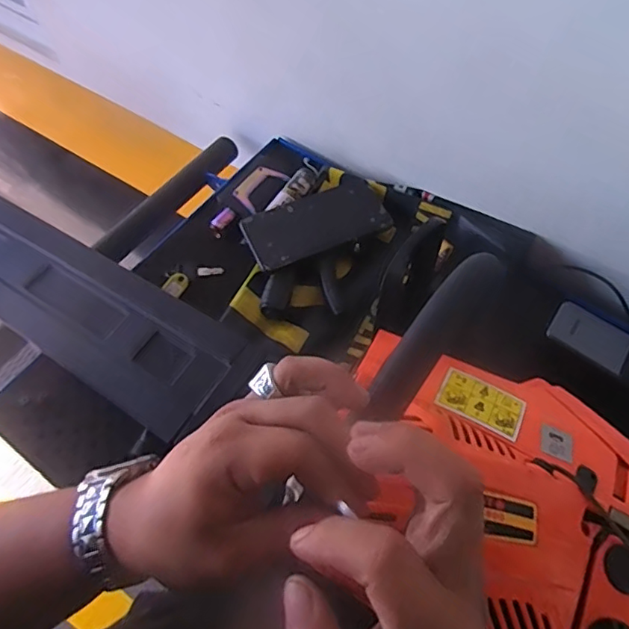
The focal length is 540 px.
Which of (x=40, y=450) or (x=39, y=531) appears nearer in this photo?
(x=39, y=531)

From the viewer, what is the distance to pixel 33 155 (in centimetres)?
149.8

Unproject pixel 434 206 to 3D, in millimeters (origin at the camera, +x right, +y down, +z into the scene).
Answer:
(142, -129, 625)

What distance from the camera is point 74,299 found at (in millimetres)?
585

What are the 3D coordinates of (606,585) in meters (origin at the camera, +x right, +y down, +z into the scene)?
(0.180, 0.164, 0.350)

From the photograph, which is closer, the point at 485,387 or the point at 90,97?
the point at 485,387

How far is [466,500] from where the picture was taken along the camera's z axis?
0.223 metres

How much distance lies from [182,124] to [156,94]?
8.6 cm

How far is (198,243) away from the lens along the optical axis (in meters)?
0.628

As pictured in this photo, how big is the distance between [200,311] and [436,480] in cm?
41.3

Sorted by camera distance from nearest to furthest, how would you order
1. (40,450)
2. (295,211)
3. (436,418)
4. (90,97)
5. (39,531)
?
(39,531), (436,418), (40,450), (295,211), (90,97)

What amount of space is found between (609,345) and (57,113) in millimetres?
1361

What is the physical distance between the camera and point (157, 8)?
3.416ft

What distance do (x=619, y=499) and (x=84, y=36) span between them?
1130 millimetres

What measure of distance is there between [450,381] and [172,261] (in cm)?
35.4

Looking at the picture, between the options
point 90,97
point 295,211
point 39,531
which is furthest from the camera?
point 90,97

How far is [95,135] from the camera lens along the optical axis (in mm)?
1427

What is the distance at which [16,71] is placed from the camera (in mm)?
1244

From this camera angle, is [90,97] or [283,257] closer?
[283,257]

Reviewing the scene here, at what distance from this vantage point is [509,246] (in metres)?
0.591

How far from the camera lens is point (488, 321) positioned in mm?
564

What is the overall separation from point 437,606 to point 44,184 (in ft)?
5.388

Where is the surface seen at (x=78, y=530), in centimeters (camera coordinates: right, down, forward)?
(-12.2, 10.9, 30.4)
